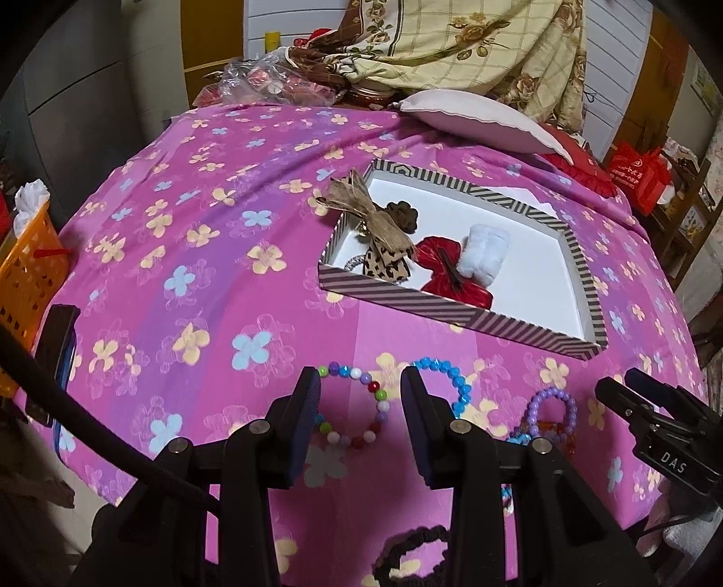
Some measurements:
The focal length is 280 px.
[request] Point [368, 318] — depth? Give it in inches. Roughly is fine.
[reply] Around 10in
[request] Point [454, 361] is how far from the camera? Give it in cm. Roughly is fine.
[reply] Around 24cm
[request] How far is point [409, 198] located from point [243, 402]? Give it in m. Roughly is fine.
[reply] Around 0.33m
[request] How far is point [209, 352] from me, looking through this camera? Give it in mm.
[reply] Around 220mm
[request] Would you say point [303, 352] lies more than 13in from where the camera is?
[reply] No
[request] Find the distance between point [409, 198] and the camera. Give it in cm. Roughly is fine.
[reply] Around 37cm
